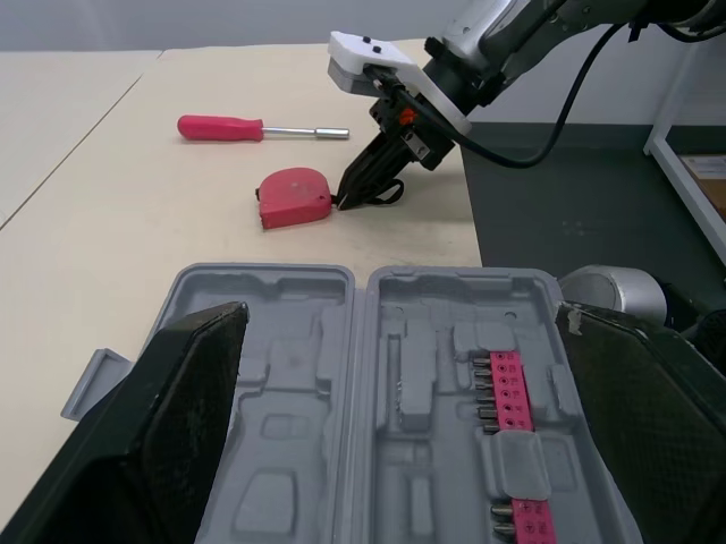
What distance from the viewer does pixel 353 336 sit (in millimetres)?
258

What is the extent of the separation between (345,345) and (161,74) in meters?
0.527

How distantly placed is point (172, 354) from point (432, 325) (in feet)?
0.709

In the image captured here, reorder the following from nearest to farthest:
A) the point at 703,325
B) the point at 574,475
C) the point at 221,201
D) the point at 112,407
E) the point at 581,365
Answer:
the point at 112,407 < the point at 581,365 < the point at 574,475 < the point at 703,325 < the point at 221,201

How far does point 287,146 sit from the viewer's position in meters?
0.445

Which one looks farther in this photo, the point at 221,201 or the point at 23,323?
the point at 221,201

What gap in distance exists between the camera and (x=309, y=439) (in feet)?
0.750

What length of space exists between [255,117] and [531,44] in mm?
308

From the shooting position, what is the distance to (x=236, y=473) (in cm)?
21.8

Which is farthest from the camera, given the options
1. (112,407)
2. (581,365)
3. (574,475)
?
(574,475)

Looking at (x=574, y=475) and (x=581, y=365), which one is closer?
(x=581, y=365)

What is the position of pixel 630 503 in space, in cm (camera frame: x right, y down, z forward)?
(4.5, 3.9, 7.5)

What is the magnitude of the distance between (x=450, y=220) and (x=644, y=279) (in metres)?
0.168

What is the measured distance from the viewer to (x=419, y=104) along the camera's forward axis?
28.6cm

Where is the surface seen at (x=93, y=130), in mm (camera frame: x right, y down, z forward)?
(-302, -160, 495)

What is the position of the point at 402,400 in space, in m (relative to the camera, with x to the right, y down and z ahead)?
(0.020, 0.066, 0.231)

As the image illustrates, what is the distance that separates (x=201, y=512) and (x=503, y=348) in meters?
0.204

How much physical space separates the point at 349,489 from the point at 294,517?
0.096 ft

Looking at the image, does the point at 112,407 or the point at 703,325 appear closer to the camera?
the point at 112,407

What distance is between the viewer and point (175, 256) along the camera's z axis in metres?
0.341

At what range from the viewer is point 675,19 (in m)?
0.270

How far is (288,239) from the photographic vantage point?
347 mm

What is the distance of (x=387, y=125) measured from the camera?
31.5cm
